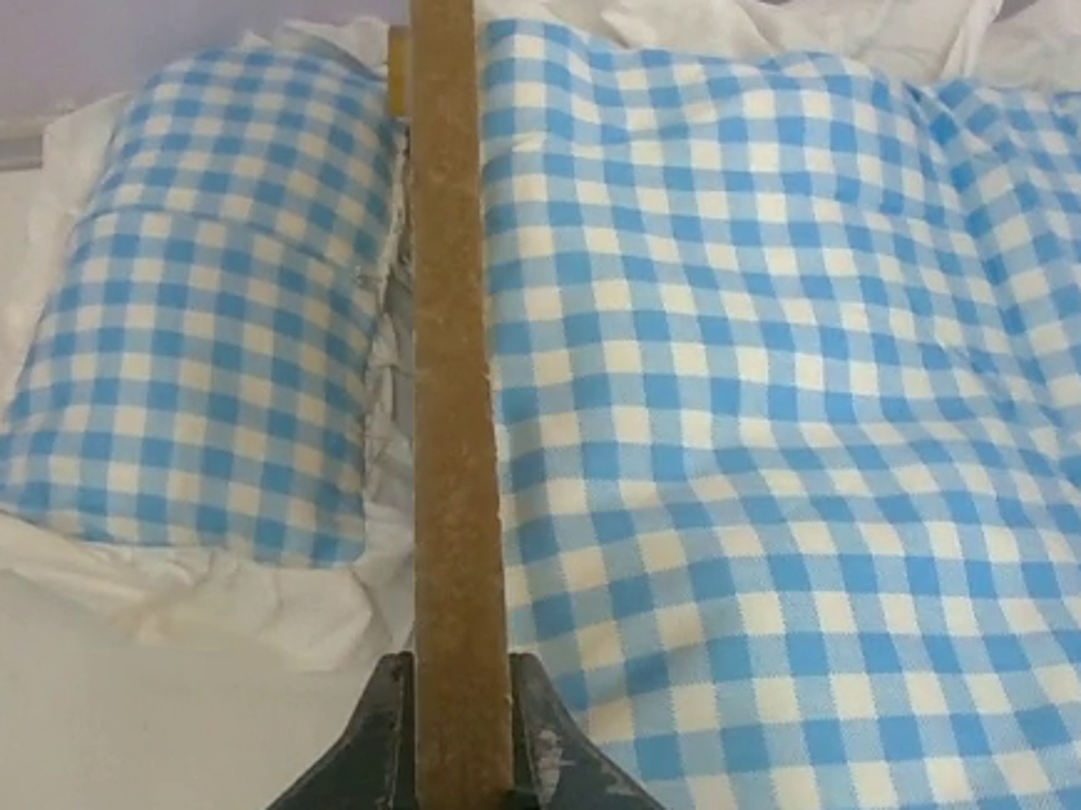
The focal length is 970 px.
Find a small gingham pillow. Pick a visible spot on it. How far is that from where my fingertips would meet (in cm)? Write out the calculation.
Where the fingertips would meet: at (472, 675), depth ≈ 14.9 cm
Small gingham pillow: at (187, 408), depth ≈ 33.5 cm
Ahead = object depth - fingertip depth = 33.5 - 14.9 = 18.6 cm
Right of the fingertips ≈ -10.1 cm
Down from the fingertips ≈ -6.8 cm
Total distance = √(ahead² + right² + down²) = √(18.6² + (-10.1)² + (-6.8)²) = 22.2 cm
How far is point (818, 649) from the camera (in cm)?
23.5
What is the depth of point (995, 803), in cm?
23.0
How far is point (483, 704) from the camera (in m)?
0.100
